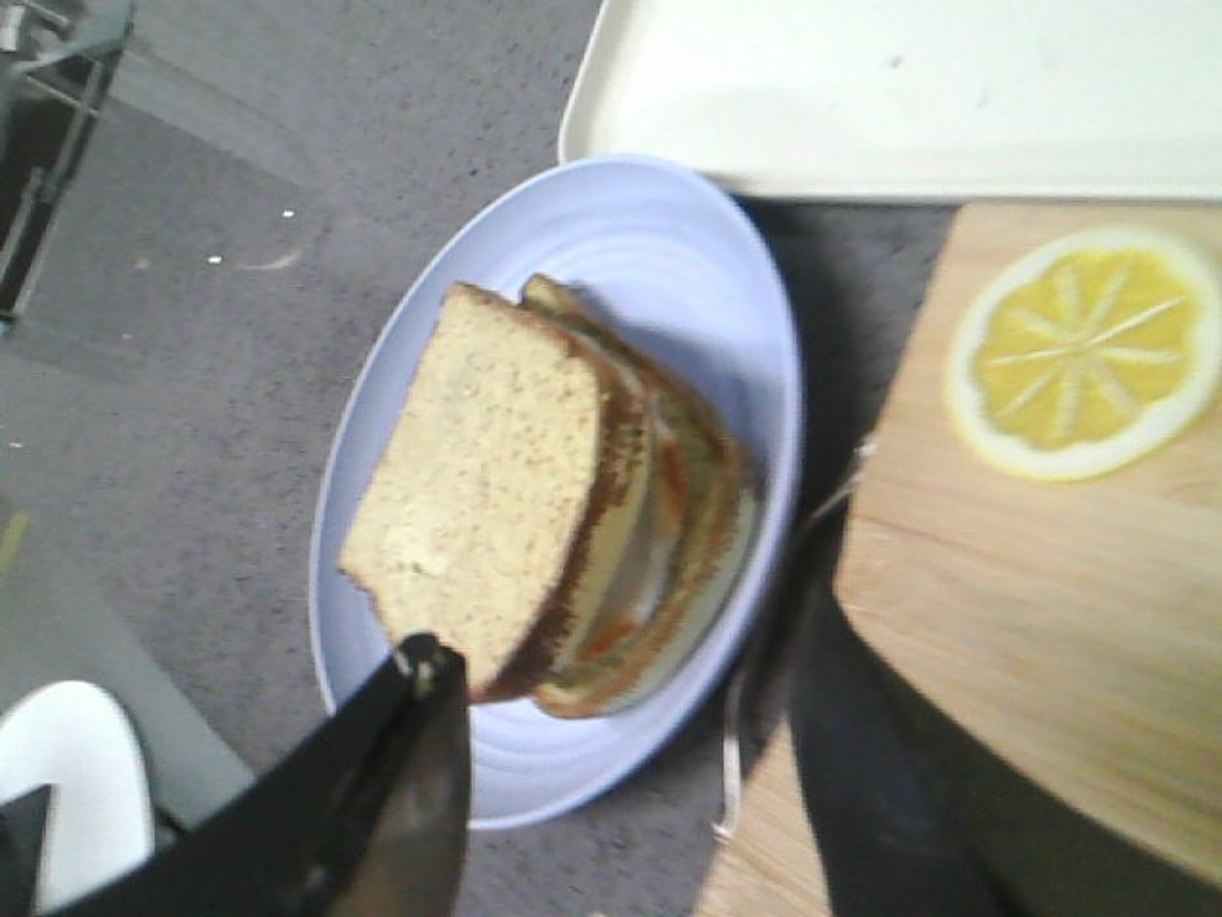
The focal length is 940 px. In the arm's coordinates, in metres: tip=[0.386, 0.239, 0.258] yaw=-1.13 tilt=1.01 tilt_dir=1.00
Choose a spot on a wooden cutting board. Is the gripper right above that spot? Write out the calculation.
Wooden cutting board: at (1051, 612)
Where the gripper would land: (1026, 773)
Error right in the image ≈ 0.016 m
Error up in the image ≈ 0.030 m
Image right, in the arm's axes = (cos(yaw), sin(yaw)) = (cos(-1.13), sin(-1.13)) = (0.427, -0.904)
Image up, in the arm's axes = (-sin(yaw), cos(yaw)) = (0.904, 0.427)
Move = error right × image right + error up × image up = 0.016 × (0.427, -0.904) + 0.030 × (0.904, 0.427) = (0.034, -0.002) m
Goal = tip + move = (0.386, 0.239) + (0.034, -0.002) = (0.420, 0.237) m
Length of the move = √(0.034² + (-0.002)²) = 0.034 m
Lined up (within 0.02 m)? 0.034 ≥ 0.02, so no
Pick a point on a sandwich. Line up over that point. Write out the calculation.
Sandwich: at (554, 520)
Where the gripper would land: (1026, 773)
Error right in the image ≈ -0.088 m
Error up in the image ≈ 0.066 m
Image right, in the arm's axes = (cos(yaw), sin(yaw)) = (cos(-1.13), sin(-1.13)) = (0.427, -0.904)
Image up, in the arm's axes = (-sin(yaw), cos(yaw)) = (0.904, 0.427)
Move = error right × image right + error up × image up = -0.088 × (0.427, -0.904) + 0.066 × (0.904, 0.427) = (0.022, 0.108) m
Goal = tip + move = (0.386, 0.239) + (0.022, 0.108) = (0.408, 0.347) m
Length of the move = √(0.022² + 0.108²) = 0.110 m
Lined up already (within 0.02 m)? 0.110 ≥ 0.02, so no
